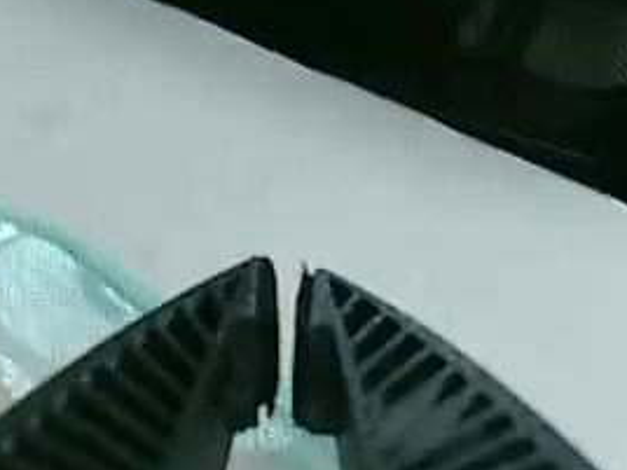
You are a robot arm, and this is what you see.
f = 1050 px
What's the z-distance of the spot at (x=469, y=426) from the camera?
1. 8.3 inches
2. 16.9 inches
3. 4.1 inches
3
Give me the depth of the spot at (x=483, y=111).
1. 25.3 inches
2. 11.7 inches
1
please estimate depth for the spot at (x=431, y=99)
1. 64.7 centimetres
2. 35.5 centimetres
1
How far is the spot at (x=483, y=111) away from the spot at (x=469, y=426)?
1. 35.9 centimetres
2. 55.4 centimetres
2
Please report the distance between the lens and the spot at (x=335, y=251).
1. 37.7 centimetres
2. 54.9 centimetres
1
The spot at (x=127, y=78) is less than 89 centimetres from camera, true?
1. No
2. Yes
2
